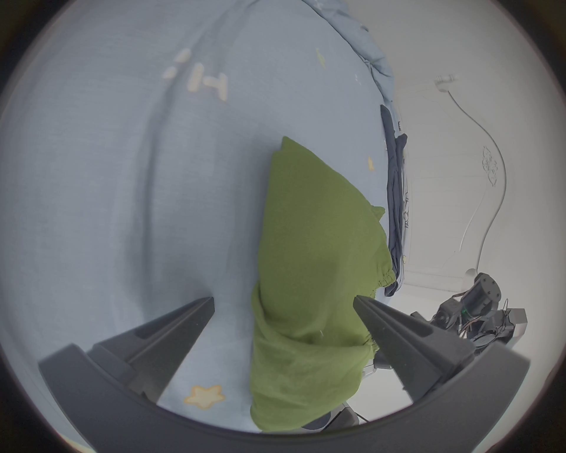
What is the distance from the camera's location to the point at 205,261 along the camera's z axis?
0.086m

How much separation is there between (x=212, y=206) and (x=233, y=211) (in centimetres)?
1.5

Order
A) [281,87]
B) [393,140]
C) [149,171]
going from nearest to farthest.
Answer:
[149,171]
[281,87]
[393,140]

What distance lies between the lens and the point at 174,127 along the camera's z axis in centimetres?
6.7

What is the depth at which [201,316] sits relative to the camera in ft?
0.231

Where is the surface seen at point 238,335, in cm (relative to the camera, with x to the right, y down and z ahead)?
(-3.5, 8.5, 10.1)

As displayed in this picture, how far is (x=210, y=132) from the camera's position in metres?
0.082

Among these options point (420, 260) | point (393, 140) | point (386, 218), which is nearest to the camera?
point (386, 218)

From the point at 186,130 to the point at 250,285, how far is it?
0.113m

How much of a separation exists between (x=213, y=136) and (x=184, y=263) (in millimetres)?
81

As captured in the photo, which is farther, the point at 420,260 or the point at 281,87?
the point at 420,260

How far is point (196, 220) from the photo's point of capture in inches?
3.24

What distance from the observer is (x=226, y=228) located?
3.74 inches

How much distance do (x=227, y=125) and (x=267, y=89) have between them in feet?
0.199

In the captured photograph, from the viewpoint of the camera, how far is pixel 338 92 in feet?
0.649

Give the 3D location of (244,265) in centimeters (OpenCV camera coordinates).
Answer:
(-2.8, 2.8, 10.5)

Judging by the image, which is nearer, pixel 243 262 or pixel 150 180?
pixel 150 180

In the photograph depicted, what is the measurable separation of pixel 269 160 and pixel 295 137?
0.043 m

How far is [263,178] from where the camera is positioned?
0.368ft

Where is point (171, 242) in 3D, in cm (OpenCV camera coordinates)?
(-6.2, 0.9, 7.3)

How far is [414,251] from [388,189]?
546mm

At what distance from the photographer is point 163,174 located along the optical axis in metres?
0.067

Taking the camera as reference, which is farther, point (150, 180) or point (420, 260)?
point (420, 260)
